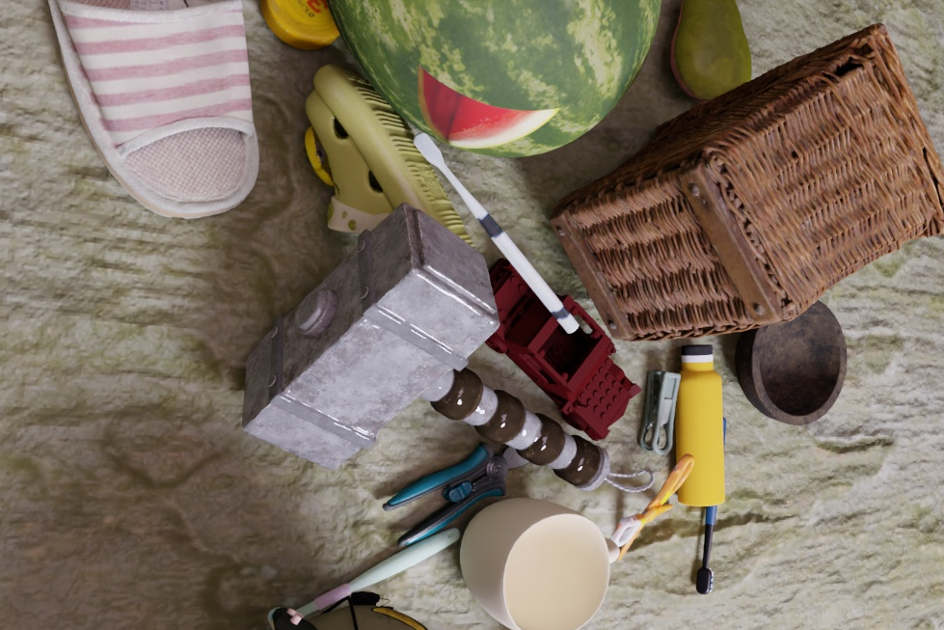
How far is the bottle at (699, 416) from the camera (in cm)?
80.9
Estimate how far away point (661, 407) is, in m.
0.786
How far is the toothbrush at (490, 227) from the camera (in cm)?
66.1
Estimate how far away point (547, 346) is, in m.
0.693
